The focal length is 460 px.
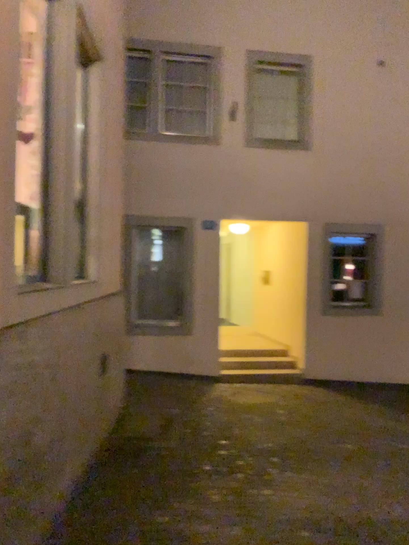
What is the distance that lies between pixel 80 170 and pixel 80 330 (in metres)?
1.40

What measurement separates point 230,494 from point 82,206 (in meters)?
2.57

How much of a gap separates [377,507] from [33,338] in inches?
105

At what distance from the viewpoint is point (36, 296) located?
2.46 m

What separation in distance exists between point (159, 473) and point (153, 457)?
31 centimetres

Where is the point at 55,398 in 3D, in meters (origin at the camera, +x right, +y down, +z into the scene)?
(-0.88, 0.74, 2.70)

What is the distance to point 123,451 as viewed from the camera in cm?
401

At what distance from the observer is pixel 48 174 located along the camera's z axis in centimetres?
304

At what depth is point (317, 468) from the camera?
3.87m

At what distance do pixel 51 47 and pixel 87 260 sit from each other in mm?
1675

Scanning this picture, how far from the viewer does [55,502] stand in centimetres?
264

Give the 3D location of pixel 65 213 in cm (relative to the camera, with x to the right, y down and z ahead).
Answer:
(-101, -43, 332)

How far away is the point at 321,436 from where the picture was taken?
4727mm

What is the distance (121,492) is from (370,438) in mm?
2811

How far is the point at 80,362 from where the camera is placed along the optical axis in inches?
135

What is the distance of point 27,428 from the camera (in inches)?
88.1

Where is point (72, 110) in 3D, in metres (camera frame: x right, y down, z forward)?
(-1.00, -1.23, 3.44)

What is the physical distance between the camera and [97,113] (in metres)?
4.40
